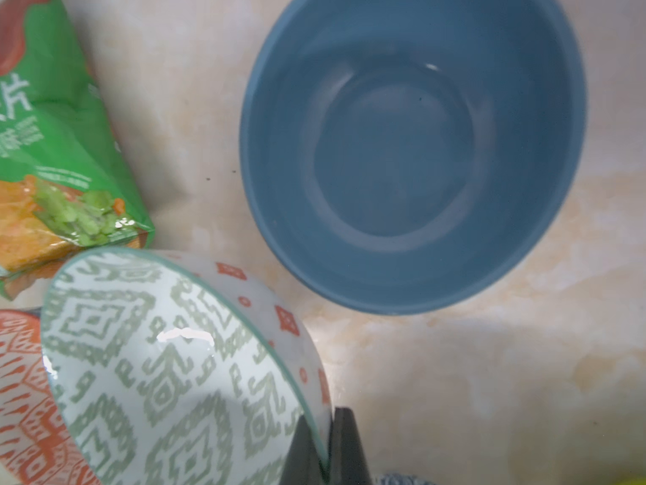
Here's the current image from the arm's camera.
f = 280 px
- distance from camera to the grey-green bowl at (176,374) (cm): 12.7
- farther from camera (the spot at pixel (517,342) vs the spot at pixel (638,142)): spot at pixel (517,342)
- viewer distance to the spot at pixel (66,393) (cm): 11.4
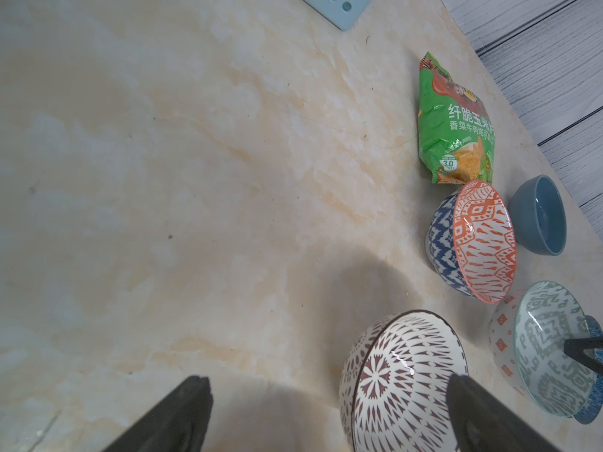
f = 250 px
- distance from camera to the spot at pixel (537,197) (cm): 38.0
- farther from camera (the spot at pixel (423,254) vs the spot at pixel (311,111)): spot at pixel (423,254)
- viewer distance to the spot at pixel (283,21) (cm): 22.9
